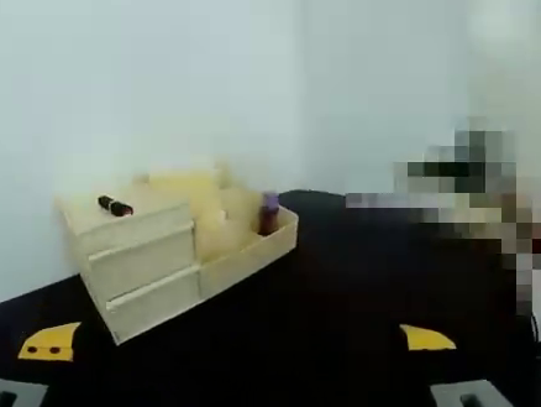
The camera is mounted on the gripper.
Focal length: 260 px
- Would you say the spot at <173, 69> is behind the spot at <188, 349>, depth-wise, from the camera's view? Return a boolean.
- true
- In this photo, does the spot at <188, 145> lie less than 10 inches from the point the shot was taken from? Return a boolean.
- false
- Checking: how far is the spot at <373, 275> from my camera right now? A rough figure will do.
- I'd say 15 inches.
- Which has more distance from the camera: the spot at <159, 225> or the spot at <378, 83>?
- The spot at <378, 83>, by depth.
